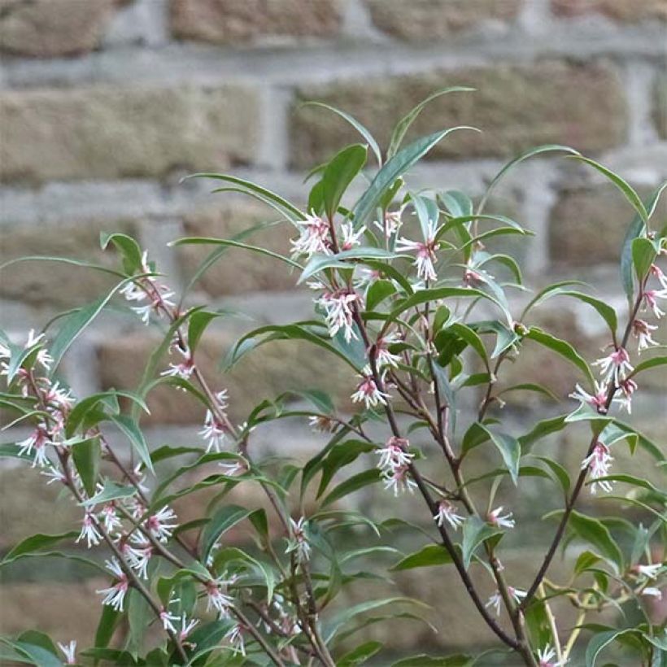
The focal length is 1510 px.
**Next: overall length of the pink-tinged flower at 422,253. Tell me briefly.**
The longest side of the pink-tinged flower at 422,253 is approximately 2.7cm.

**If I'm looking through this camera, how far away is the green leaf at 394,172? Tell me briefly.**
The green leaf at 394,172 lies at roughly 67.3cm from the camera.

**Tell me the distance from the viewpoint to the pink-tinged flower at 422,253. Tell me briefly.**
From where the picture was taken, the pink-tinged flower at 422,253 is about 70.7cm away.

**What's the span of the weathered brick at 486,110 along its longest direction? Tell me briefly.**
The true length of the weathered brick at 486,110, not its pixel size, is 24.7cm.

